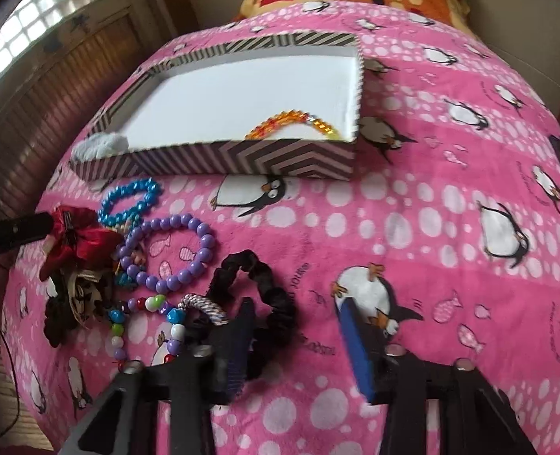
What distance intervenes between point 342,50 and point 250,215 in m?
0.257

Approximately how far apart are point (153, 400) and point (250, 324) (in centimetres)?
5.4

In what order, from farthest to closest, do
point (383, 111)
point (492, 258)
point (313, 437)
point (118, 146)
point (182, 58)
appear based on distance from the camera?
point (182, 58)
point (118, 146)
point (383, 111)
point (492, 258)
point (313, 437)

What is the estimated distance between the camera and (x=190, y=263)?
15.0cm

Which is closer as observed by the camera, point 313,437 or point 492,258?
point 313,437

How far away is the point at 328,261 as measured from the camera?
134mm

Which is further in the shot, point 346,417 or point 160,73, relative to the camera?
point 160,73

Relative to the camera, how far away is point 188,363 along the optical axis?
0.220 ft

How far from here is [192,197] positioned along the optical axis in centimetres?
17.7

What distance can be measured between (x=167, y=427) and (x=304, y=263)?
0.450 feet

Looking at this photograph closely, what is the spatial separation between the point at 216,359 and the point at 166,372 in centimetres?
1.9

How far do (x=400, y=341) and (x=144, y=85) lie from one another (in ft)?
1.495

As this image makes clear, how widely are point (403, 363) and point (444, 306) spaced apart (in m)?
0.070

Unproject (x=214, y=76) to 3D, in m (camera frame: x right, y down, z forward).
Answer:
(-0.091, -0.208, 0.279)

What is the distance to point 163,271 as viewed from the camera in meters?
0.151

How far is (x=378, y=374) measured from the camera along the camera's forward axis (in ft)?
0.195

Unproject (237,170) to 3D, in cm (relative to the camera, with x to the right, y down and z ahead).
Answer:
(-3.1, -4.1, 17.1)

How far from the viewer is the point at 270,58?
10.80 inches

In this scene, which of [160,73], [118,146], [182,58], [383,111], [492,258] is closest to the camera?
[492,258]

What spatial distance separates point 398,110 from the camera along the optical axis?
0.621 ft

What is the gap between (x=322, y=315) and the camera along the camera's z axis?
0.394ft

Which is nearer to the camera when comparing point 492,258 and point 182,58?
point 492,258

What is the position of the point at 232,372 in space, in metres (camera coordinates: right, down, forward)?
(-0.016, 0.048, 0.069)
